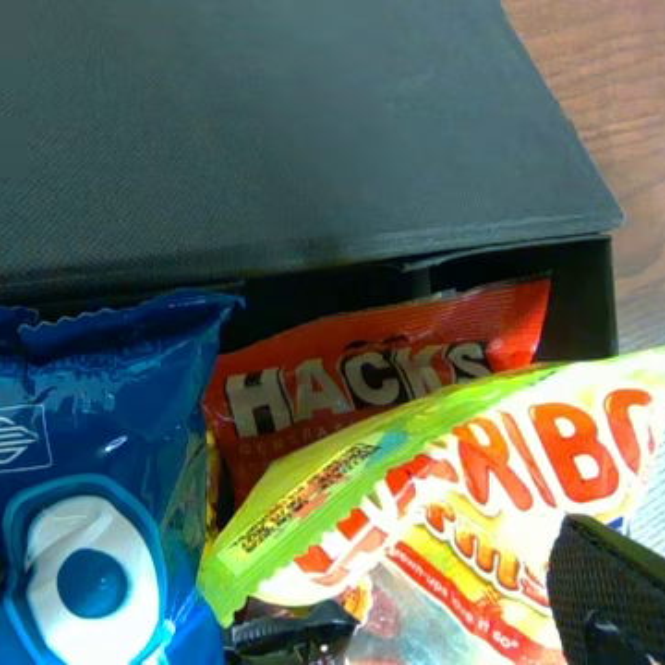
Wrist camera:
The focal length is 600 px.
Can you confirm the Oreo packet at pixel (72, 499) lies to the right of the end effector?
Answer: No
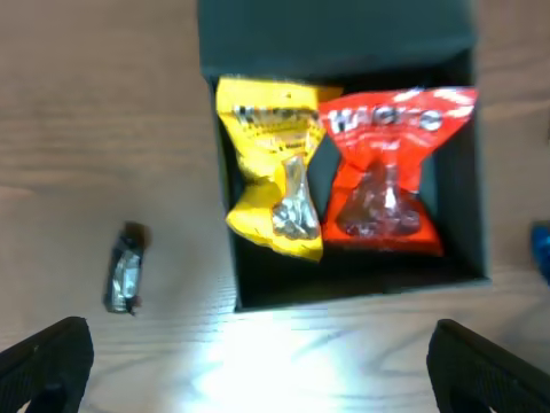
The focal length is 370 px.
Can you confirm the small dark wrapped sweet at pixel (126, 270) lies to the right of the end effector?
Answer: No
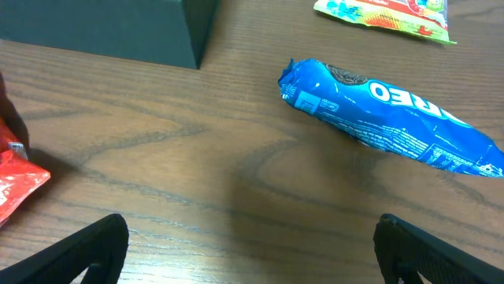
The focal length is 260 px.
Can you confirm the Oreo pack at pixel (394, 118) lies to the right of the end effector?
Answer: Yes
